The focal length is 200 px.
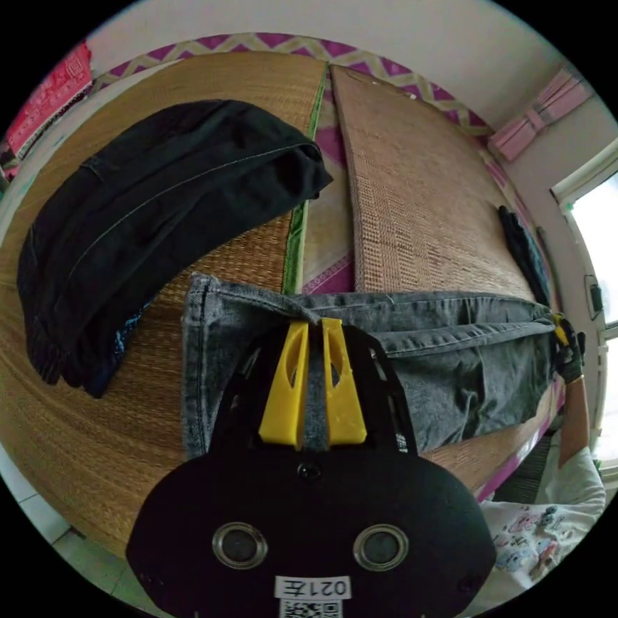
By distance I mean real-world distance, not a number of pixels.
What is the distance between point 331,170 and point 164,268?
29.2 centimetres

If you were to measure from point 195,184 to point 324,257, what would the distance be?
0.532 feet

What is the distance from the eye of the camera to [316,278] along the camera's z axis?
0.234 m

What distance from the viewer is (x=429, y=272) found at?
0.899 feet

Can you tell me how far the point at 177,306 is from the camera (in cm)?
17.2

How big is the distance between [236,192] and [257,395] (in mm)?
168

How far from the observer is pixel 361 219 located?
25.7 centimetres

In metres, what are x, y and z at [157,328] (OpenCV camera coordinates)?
(-0.147, 0.018, 0.162)

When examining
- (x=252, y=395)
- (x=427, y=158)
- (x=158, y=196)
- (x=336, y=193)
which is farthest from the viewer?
(x=427, y=158)

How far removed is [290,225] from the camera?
21.6 cm

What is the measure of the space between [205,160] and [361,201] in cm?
21.7

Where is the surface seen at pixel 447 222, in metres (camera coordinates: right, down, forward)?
(0.283, -0.183, 0.332)

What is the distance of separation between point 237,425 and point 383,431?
0.170 ft

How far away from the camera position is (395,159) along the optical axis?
0.349m

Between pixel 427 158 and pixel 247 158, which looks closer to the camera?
pixel 247 158

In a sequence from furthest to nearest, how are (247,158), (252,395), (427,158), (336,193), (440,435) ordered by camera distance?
(427,158) → (336,193) → (440,435) → (247,158) → (252,395)

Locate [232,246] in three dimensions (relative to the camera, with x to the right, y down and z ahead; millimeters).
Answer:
(-80, -65, 197)

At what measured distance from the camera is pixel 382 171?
12.40 inches

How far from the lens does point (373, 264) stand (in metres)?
0.246

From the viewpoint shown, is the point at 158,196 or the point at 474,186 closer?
the point at 158,196

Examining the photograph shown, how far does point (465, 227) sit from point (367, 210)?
11.33 inches

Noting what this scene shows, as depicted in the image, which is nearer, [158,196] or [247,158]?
[158,196]

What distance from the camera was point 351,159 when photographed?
29.7 centimetres
